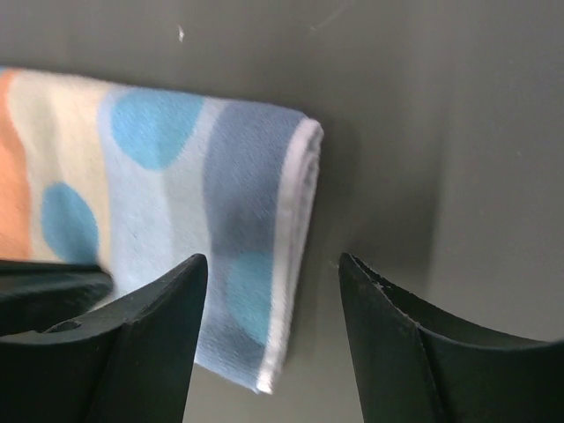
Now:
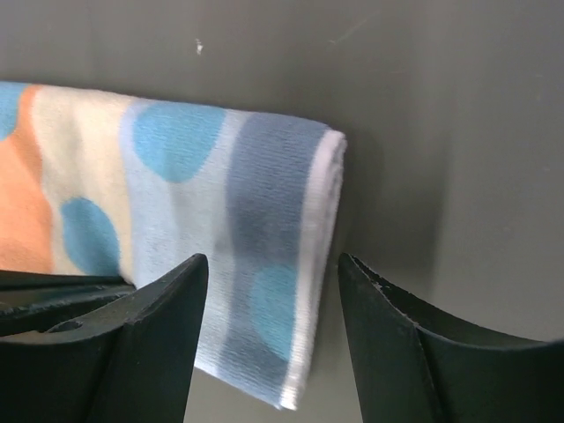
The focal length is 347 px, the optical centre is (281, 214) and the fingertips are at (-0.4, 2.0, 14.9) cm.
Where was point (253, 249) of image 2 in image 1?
[230, 236]
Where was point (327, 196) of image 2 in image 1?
[302, 184]
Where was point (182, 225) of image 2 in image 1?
[161, 212]
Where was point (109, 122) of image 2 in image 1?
[88, 108]
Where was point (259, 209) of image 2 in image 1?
[236, 197]
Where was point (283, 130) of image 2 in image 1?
[260, 119]
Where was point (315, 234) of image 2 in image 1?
[289, 222]
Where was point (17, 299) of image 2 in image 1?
out of view
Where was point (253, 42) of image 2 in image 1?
[233, 30]
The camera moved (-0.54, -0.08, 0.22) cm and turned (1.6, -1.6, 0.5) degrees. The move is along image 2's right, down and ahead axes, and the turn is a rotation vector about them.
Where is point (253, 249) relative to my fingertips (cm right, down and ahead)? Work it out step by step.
Same point in image 1: (230, 236)
Lens distortion: small
Corrected for the turn = (230, 236) rotated by (-1.6, 1.6, -0.5) degrees = (240, 246)
Shift in x = 240 - 253 = -13 px
Pixels from centre = 240 - 281 = -41 px
Depth = (focal length * move right - pixels from centre * move ahead) / shift = (347 * (-0.54) - (-41) * 0.22) / (-13) = (-187.38 - (-9.02)) / (-13) = -178.36 / (-13) = 13.7 cm
Right of the camera = (x - centre x) * depth / focal length = (253 - 281) * 13.7 / 347 = -1.1 cm
Down from the camera = (y - centre y) * depth / focal length = (249 - 214) * 13.7 / 347 = 1.4 cm
Offset = (right, down, depth) - fingertips = (-1.1, 1.4, 13.7) - (-0.4, 2.0, 14.9) = (-0.7, -0.6, -1.2) cm
Would closing now pinch that exact spot? maybe
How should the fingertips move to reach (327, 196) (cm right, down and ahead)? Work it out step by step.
Same point in image 1: (302, 184)
Lens distortion: small
Corrected for the turn = (302, 184) rotated by (-1.6, 1.6, -0.5) degrees = (311, 193)
Shift in x = 311 - 327 = -16 px
Pixels from centre = 311 - 281 = 30 px
Depth = (focal length * move right - pixels from centre * move ahead) / shift = (347 * (-0.54) - 30 * 0.22) / (-16) = (-187.38 - 6.6) / (-16) = -193.98 / (-16) = 12.1 cm
Right of the camera = (x - centre x) * depth / focal length = (327 - 281) * 12.1 / 347 = 1.6 cm
Down from the camera = (y - centre y) * depth / focal length = (196 - 214) * 12.1 / 347 = -0.6 cm
Offset = (right, down, depth) - fingertips = (1.6, -0.6, 12.1) - (-0.4, 2.0, 14.9) = (2.0, -2.6, -2.8) cm
Would closing now pinch that exact spot? no
